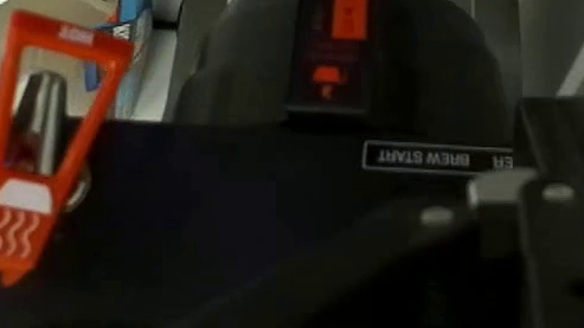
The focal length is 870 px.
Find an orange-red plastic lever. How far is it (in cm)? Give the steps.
Pixel: (24, 195)
Edge pixels: (22, 277), (72, 25)
Size in the image = sqrt((72 - 22)^2 + (277 - 25)^2) = 257 px
Real size: about 5.7 cm
Distance = focal length * real size / size in the image = 870 * 5.7 / 257 = 19.3 cm
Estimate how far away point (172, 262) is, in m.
0.23
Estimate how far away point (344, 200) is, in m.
0.24
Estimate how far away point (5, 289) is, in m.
0.22
